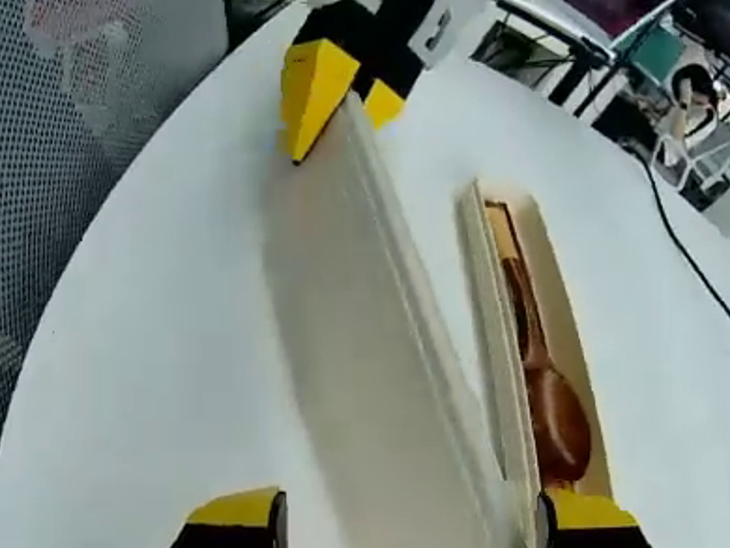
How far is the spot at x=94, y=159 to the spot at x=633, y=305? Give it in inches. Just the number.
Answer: 15.8
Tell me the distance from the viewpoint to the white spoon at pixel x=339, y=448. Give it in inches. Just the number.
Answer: not found
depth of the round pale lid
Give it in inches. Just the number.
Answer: not in frame
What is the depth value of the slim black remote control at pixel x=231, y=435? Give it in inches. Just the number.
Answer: not in the image
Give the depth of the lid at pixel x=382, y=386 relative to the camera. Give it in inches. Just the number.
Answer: 4.5
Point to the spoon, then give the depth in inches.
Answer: x=553, y=416, 5.9 inches
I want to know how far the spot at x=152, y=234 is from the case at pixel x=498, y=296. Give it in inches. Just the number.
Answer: 6.8
